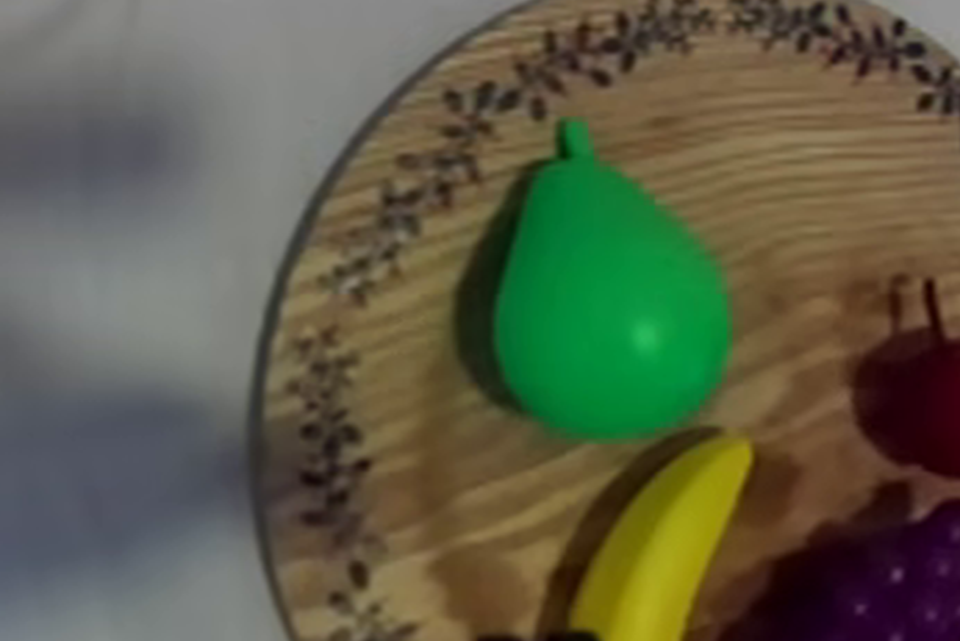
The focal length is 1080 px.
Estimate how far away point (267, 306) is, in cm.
33.2
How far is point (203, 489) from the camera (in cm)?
33.3
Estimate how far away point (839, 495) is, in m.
0.386
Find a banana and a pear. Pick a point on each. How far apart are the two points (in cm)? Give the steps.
Banana: at (653, 575), depth ~ 33.3 cm
Pear: at (609, 314), depth ~ 30.0 cm
Difference in the image plane ~ 7.8 cm
Depth difference = 33.3 - 30.0 = 3.3 cm
Distance = sqrt(difference in the image plane**2 + depth difference**2) = sqrt(7.8**2 + 3.3**2) = 8.5 cm
